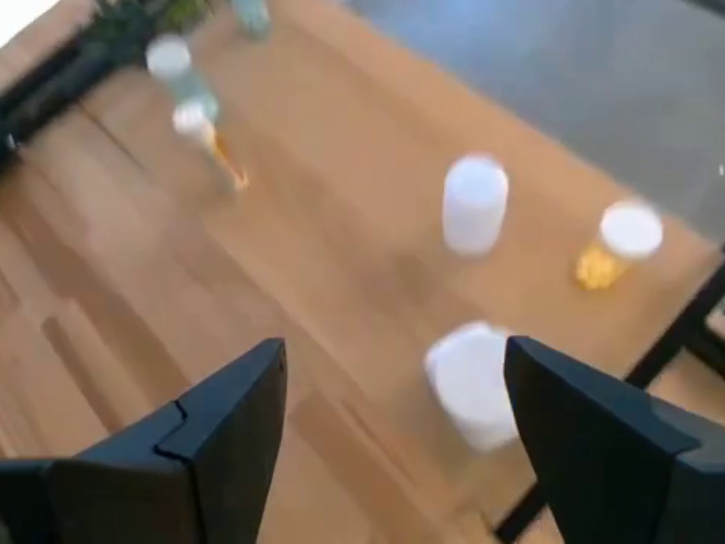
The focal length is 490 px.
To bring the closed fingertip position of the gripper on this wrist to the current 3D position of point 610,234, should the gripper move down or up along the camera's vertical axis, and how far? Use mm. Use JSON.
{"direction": "up", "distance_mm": 36}

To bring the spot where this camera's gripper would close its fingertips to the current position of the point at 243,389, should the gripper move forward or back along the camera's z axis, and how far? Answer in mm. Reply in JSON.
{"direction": "back", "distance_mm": 31}

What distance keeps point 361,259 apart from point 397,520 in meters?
0.23

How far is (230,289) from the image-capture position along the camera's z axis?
0.48 m

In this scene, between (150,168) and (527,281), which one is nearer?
(527,281)

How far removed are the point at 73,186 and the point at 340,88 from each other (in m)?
0.37

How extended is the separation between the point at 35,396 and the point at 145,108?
304 millimetres

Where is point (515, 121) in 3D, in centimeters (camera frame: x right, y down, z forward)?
(10.4, -10.2, 33.3)

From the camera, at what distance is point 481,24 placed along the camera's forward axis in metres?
1.59

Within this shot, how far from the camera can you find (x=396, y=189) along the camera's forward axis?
32.6cm

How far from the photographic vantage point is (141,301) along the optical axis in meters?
0.49

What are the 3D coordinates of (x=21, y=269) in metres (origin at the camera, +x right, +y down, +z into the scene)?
(-0.368, -0.003, 0.521)

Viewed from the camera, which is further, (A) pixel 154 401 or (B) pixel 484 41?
(B) pixel 484 41

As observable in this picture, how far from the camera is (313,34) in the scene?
384 millimetres

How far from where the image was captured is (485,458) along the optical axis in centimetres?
25.7

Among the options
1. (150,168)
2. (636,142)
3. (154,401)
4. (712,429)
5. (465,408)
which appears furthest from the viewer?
(636,142)

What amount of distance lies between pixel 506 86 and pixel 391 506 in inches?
54.75

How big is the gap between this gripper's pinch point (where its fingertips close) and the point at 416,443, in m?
0.17

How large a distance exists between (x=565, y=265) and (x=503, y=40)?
1.50 metres

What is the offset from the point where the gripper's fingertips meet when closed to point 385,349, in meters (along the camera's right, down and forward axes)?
(0.004, 0.026, 0.176)

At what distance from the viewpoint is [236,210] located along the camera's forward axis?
1.095 ft

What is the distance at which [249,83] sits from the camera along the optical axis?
374 mm

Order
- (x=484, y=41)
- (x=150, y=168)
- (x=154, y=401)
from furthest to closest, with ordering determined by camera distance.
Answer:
(x=484, y=41), (x=154, y=401), (x=150, y=168)

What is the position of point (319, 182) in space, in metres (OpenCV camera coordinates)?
(-0.029, -0.061, 0.334)

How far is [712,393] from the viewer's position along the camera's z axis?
39.0 centimetres

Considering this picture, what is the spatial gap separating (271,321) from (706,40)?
1665 millimetres
